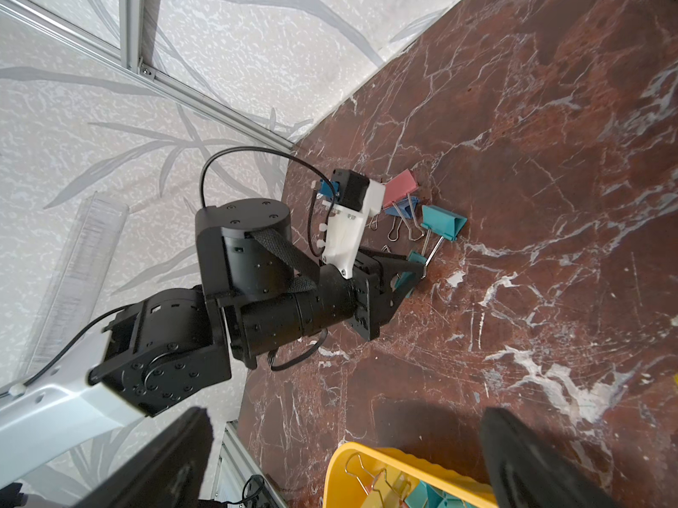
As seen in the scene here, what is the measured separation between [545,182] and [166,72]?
803 millimetres

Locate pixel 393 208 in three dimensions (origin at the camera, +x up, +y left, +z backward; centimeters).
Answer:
(5.8, -7.4, -38.6)

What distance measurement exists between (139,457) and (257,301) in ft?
0.56

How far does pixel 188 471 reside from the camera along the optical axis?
0.08 m

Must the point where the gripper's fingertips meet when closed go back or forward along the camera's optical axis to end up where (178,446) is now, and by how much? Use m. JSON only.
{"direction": "back", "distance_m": 0.017}

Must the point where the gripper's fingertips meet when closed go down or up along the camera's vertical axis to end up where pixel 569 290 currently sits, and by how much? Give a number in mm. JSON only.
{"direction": "up", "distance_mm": 24}

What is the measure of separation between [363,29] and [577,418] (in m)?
0.58

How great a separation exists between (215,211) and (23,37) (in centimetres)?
72.5

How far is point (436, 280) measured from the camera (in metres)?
0.32

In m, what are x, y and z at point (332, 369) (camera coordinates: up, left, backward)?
(-0.166, 0.010, -0.437)

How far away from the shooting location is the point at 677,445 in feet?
0.53

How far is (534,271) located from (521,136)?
0.422 feet

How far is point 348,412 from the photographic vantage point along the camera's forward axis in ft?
1.27

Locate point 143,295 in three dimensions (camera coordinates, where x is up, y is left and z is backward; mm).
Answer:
(-89, 444, -658)

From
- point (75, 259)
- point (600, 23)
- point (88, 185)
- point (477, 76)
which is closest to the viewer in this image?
point (600, 23)

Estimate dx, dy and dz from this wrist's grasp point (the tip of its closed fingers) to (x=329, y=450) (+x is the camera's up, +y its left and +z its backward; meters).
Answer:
(-0.207, 0.015, -0.306)

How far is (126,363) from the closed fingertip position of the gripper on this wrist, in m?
0.18

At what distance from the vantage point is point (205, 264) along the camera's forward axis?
0.21 m

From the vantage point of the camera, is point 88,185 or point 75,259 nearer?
point 75,259

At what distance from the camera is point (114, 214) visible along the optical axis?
0.63 meters

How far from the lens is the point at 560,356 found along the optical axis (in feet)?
0.71

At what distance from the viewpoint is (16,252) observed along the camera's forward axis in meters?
0.55

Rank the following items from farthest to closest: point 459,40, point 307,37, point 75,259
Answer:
point 75,259
point 307,37
point 459,40

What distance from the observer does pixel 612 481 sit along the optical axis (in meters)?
0.18

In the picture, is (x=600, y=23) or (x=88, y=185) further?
(x=88, y=185)

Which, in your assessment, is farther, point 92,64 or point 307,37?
point 92,64

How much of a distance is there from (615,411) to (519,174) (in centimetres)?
19.2
